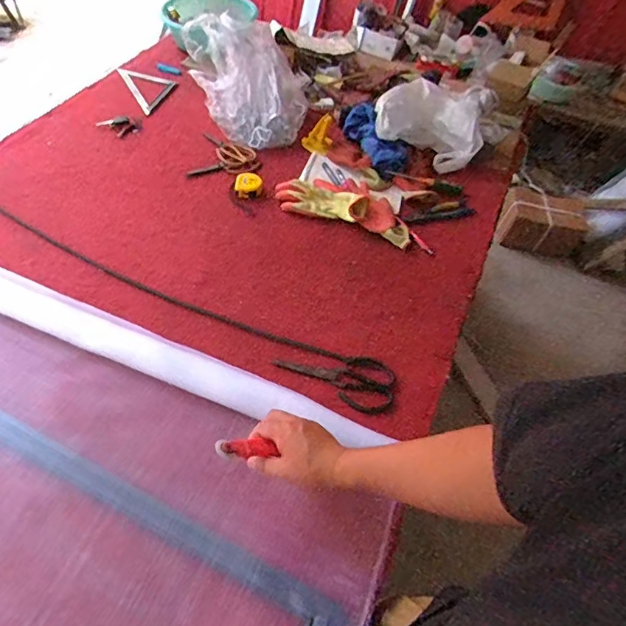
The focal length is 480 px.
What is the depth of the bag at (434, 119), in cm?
130.8
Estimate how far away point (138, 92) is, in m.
1.519
